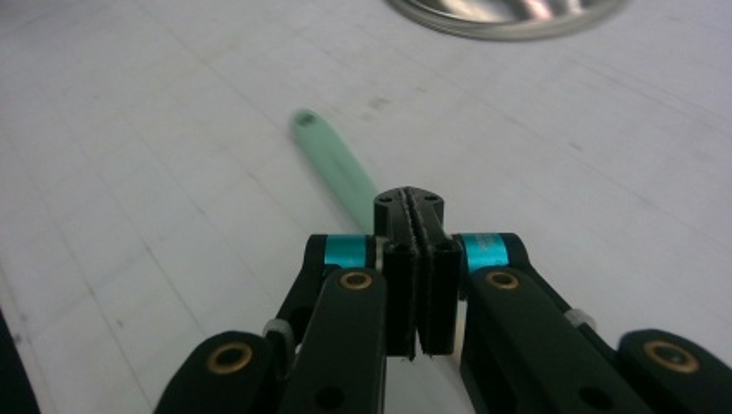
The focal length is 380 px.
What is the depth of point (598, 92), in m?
0.16
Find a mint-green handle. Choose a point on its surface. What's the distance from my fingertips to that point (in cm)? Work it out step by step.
Where the fingertips would meet: pixel (395, 228), depth ≈ 11.2 cm
Mint-green handle: pixel (323, 147), depth ≈ 15.9 cm
Forward = object depth - fingertip depth = 15.9 - 11.2 = 4.7 cm
Right of the fingertips ≈ -2.7 cm
Down from the fingertips ≈ -3.1 cm
Distance = √(forward² + right² + down²) = √(4.7² + (-2.7)² + (-3.1)²) = 6.2 cm
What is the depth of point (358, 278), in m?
0.07
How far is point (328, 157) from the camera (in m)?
0.16
